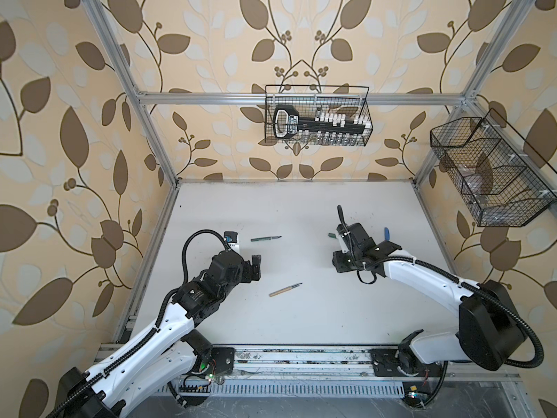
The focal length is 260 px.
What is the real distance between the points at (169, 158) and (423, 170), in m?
1.171
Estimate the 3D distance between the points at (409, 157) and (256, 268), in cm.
88.0
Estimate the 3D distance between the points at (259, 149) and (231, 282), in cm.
66.7
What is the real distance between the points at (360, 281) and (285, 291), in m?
0.271
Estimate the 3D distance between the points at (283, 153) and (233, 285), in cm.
67.4
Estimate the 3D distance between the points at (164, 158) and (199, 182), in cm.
18.1
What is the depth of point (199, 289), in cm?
57.0
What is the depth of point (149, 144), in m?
1.068
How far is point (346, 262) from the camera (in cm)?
76.3
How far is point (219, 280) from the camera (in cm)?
57.8
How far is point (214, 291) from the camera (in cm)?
58.2
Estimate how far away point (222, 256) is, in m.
0.589
